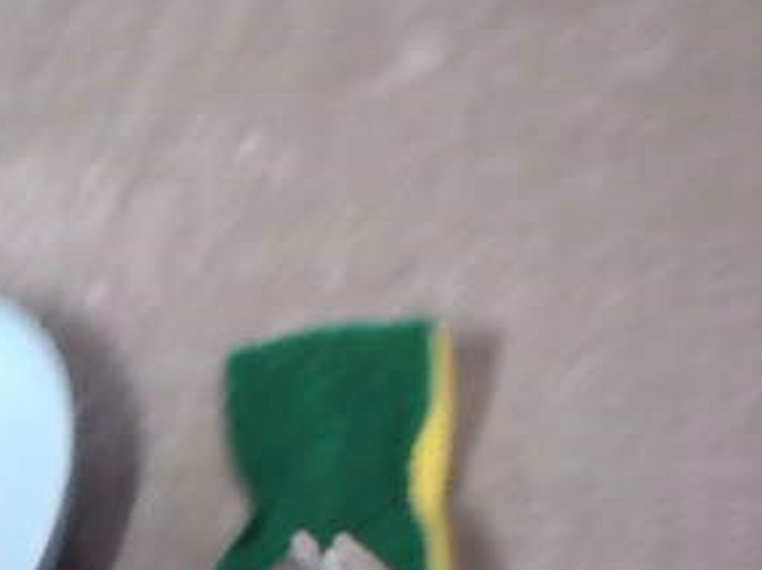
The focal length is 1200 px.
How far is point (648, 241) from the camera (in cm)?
36.5
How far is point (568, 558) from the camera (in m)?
0.32
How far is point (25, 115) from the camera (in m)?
0.55
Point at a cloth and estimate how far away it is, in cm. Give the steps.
Location: (342, 467)
Edge pixels: (238, 479), (451, 479)
Size in the image = 451 − 238 = 213 px
True size ≈ 6.1 cm
Distance = focal length × true size ÷ size in the image = 1200 × 6.1 ÷ 213 = 34.4 cm
